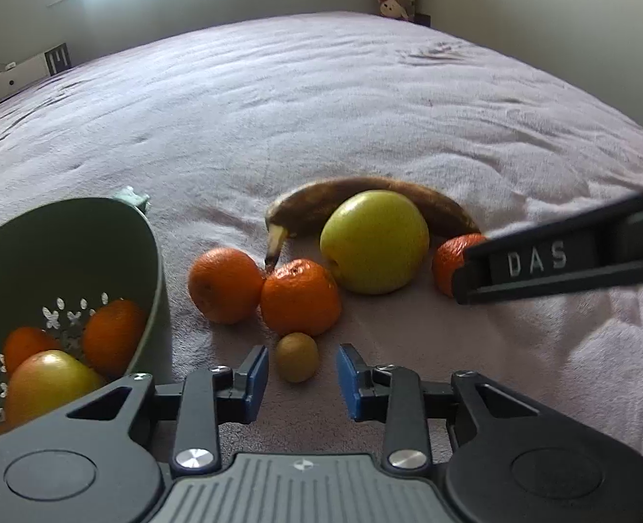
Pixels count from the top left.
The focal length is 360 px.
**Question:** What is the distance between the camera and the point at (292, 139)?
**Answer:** 38.5 cm

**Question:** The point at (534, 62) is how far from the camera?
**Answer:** 140.6 cm

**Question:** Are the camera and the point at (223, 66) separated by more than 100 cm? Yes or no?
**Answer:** No

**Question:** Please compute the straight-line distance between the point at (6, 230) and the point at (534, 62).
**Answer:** 205.1 cm

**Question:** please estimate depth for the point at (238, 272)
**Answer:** 20.7 cm

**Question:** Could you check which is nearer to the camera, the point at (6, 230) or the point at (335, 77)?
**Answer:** The point at (6, 230)

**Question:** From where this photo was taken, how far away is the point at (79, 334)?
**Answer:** 21.5 cm

